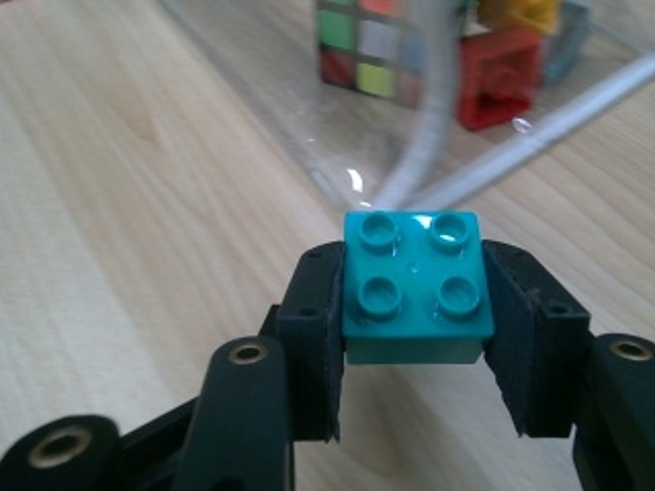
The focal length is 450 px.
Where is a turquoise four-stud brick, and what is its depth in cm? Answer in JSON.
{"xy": [416, 303], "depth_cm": 9.1}
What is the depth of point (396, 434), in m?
0.123
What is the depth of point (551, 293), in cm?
7.6
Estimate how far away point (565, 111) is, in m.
0.200
